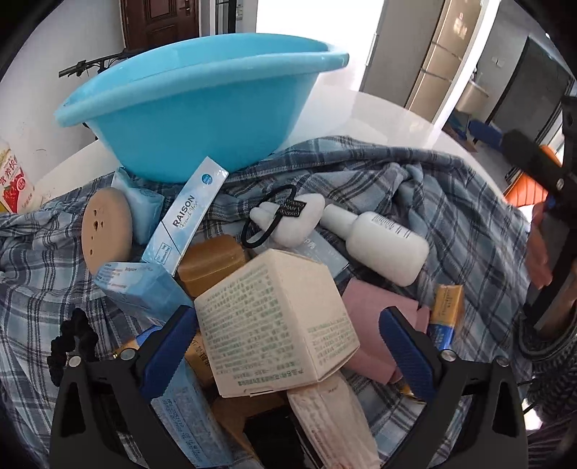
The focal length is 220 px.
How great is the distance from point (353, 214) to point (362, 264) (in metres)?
0.04

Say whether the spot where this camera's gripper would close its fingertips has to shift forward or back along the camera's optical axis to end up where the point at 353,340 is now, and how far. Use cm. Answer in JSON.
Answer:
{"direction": "back", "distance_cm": 2.5}

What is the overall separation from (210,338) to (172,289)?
0.115ft

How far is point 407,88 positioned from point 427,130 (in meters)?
1.32

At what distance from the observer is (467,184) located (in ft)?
0.80

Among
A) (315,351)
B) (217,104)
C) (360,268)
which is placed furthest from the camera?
(360,268)

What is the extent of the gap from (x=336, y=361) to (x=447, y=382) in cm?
5.1

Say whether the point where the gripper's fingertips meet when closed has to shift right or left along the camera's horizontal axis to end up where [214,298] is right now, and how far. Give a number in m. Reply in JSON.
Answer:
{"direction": "left", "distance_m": 0.035}

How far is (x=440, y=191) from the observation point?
208mm

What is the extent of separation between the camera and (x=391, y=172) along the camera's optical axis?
176mm

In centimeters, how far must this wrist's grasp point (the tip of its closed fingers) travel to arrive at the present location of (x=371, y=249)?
6.9

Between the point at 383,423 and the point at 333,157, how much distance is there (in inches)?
9.36

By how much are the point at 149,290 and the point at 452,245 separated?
260mm

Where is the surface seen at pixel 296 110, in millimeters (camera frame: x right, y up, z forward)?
(7, 125, 181)

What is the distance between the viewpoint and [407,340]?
3.00 inches

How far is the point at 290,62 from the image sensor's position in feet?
0.31

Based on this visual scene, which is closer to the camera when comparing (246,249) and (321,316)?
(321,316)

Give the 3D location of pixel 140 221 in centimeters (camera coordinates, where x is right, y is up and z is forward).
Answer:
(-11.8, 1.8, 14.8)

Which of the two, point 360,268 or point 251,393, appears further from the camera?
point 360,268

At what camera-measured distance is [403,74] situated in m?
1.09

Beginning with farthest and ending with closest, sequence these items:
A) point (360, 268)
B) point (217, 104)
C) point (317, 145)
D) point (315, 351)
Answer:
point (317, 145) > point (360, 268) > point (217, 104) > point (315, 351)

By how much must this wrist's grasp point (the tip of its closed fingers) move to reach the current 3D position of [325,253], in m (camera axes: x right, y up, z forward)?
(0.027, 0.028, 0.031)

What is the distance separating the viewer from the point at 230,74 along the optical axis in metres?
0.08

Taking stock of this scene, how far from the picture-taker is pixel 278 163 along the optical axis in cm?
19.3

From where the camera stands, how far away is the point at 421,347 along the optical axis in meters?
0.07

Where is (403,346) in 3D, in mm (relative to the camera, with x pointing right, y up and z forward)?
(49, -44, 79)

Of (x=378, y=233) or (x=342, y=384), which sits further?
(x=378, y=233)
